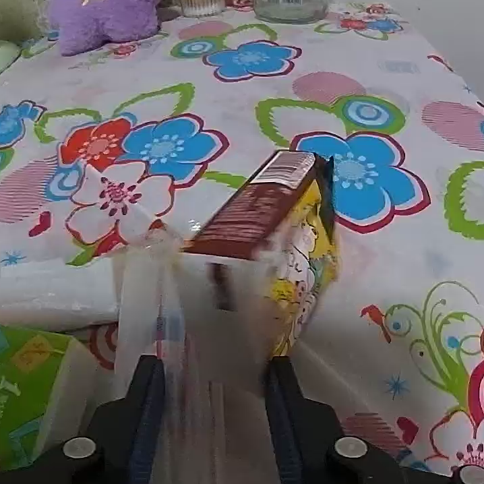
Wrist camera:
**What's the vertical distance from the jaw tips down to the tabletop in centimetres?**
The tool tip's height over the tabletop is 1.7 cm.

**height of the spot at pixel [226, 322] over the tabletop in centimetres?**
Measured up from the tabletop, the spot at pixel [226, 322] is at 4.6 cm.

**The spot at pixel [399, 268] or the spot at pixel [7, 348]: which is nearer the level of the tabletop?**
Of the spot at pixel [399, 268] and the spot at pixel [7, 348], the spot at pixel [399, 268] is lower.

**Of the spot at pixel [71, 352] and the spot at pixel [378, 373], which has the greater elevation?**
The one that's higher is the spot at pixel [71, 352].

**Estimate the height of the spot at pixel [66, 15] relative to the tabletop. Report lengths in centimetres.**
Relative to the tabletop, the height of the spot at pixel [66, 15] is 4.8 cm.

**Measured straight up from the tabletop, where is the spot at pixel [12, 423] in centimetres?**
Measured up from the tabletop, the spot at pixel [12, 423] is at 3.6 cm.

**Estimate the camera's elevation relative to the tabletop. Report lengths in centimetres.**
The camera is 13.9 cm above the tabletop.

